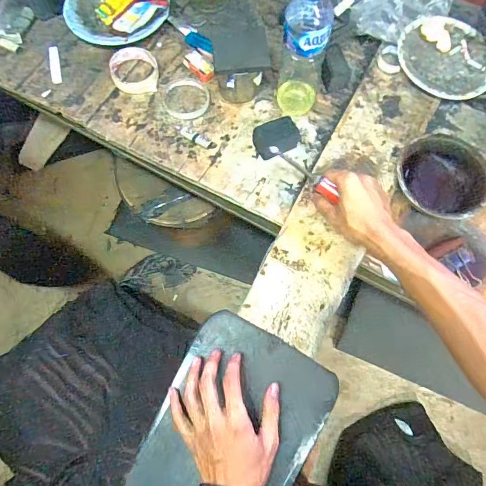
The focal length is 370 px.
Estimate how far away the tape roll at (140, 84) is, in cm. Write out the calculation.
Opposite edges: (109, 71), (159, 71)
True size: about 9.0 cm
Size in pixels = 159 - 109 = 50 px
Distance from the camera = focal length * true size / size in pixels = 370 * 9.0 / 50 = 66.6 cm
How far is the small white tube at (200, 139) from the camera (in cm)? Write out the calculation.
Opposite edges: (180, 129), (214, 148)
True size: about 6.6 cm
Size in pixels = sqrt((214 - 180)^2 + (148 - 129)^2) = 39 px
Distance from the camera = focal length * true size / size in pixels = 370 * 6.6 / 39 = 62.6 cm
